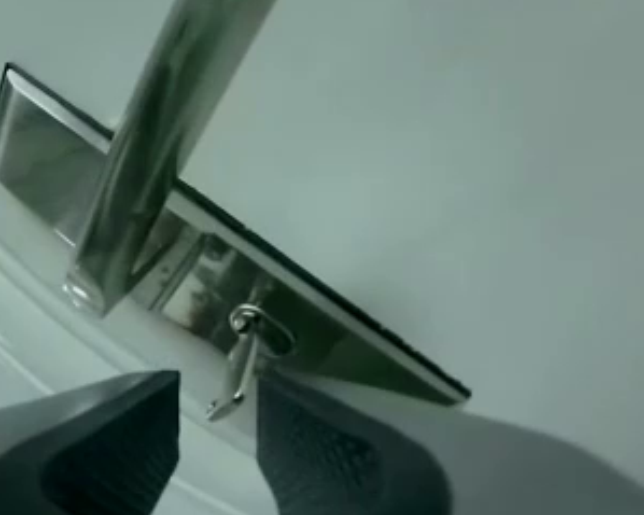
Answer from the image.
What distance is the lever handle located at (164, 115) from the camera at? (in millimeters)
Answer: 72
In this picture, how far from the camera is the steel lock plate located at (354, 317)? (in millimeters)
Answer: 171
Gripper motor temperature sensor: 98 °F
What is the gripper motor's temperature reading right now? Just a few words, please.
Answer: 98 °F
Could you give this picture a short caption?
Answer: Gripper reaching toward a keyed lock
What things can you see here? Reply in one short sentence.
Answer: A shiny metal plate with a bar-shaped handle and a small key-like piece, a pale surface, and two dark gripper fingers.
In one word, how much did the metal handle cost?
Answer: Unknown
